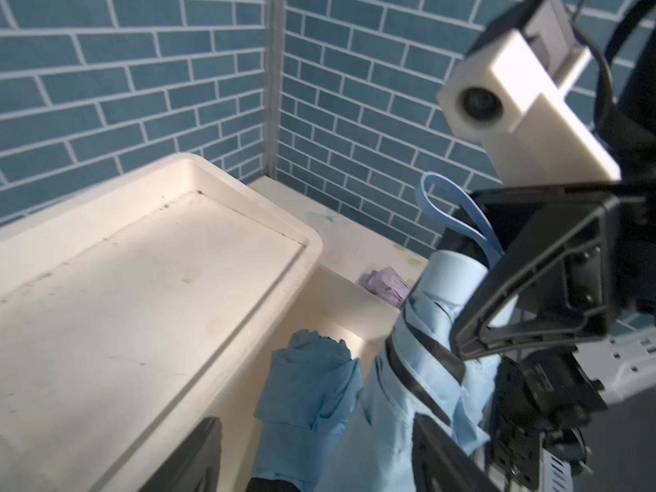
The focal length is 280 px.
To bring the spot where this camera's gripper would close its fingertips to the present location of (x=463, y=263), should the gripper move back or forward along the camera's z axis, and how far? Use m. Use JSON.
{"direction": "forward", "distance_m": 0.044}

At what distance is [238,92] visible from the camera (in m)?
0.670

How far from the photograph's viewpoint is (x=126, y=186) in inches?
9.97

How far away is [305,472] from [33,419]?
16.7 cm

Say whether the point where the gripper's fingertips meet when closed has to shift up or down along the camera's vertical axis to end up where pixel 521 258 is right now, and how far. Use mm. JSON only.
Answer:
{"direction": "up", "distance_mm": 50}

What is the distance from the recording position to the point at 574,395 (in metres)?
0.361

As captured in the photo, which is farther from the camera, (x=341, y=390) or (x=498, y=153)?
(x=341, y=390)

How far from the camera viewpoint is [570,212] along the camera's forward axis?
0.427ft

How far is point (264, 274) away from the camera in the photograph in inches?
10.01

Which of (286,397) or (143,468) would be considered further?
(286,397)

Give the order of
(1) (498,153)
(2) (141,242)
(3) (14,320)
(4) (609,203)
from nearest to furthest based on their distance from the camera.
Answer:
(4) (609,203) → (1) (498,153) → (3) (14,320) → (2) (141,242)

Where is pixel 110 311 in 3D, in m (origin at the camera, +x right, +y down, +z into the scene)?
(-0.166, 0.047, 0.199)

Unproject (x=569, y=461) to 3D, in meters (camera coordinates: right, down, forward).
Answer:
(0.362, 0.303, 0.413)

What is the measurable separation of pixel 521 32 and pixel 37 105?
54.6 cm

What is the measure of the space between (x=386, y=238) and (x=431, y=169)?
194 millimetres

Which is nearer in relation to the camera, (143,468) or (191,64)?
(143,468)

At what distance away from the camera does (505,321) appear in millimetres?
139

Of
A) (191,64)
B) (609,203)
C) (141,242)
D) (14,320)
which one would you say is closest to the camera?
(609,203)

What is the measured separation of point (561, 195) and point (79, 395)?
0.285 m

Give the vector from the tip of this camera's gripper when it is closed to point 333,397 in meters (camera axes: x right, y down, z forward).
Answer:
(0.009, 0.057, 0.122)

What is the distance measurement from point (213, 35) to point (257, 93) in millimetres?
176

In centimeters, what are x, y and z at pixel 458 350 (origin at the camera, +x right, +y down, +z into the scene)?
(5.9, 4.5, 12.6)

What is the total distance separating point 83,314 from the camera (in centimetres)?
19.4

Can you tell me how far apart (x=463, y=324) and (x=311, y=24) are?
0.716 meters

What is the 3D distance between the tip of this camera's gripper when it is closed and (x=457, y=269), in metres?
0.091

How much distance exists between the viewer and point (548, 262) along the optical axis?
12.8 cm

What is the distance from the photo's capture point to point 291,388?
219mm
